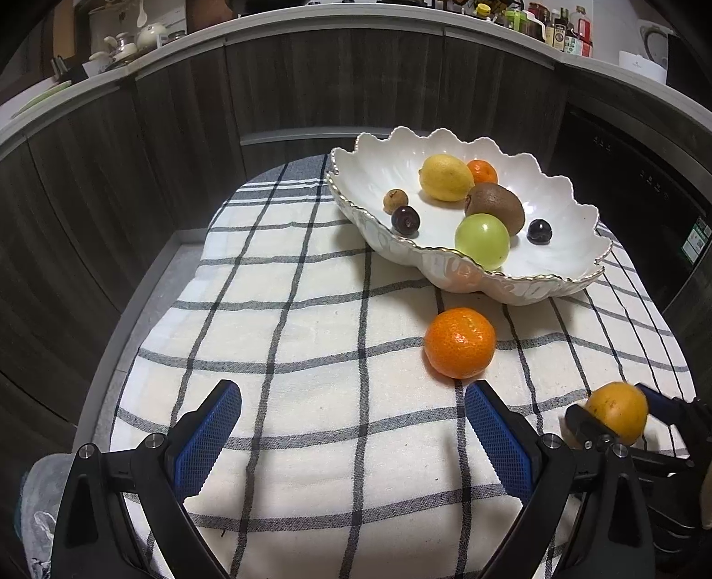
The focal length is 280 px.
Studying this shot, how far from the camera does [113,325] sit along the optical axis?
2.119ft

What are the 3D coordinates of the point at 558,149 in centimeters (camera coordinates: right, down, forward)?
(63.4, -44.9, 63.1)

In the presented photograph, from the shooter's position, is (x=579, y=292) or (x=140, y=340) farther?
(x=140, y=340)

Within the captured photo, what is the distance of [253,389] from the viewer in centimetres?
16.3

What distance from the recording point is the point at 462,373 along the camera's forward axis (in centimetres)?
15.5

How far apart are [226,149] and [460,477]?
96.7cm

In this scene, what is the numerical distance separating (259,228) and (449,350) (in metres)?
0.23

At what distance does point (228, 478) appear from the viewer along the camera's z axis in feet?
0.40

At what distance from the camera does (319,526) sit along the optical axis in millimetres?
107

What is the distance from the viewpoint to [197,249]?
3.395ft

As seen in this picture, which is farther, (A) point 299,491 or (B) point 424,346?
(B) point 424,346

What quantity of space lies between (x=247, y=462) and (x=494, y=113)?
36.91 inches

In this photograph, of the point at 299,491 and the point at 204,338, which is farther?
the point at 204,338

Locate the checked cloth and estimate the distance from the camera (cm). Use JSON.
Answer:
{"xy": [288, 322], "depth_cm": 20.0}

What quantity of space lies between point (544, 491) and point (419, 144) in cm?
37.4

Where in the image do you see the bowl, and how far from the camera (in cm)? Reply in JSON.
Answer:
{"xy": [552, 286], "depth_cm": 14.6}

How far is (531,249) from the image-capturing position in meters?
0.26

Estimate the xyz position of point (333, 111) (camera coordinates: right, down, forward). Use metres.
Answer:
(-0.061, -0.511, 0.686)

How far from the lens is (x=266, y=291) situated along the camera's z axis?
22.1 centimetres
